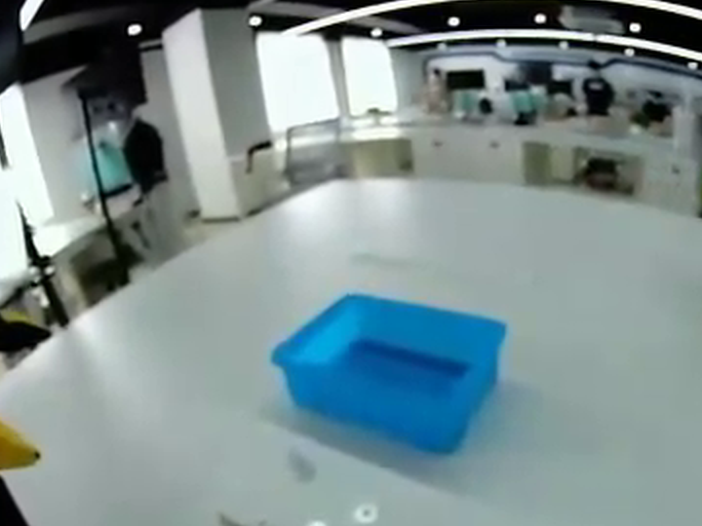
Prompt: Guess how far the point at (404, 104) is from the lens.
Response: about 550.6 cm

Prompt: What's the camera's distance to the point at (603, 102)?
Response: about 391.4 cm

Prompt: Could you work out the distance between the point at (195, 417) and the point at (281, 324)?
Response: about 16.8 cm

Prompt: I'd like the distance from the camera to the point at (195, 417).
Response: about 35.5 cm

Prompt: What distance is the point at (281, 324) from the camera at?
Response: about 49.4 cm

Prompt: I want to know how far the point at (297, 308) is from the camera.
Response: about 52.6 cm

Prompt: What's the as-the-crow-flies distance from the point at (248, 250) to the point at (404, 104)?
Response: about 529.1 cm

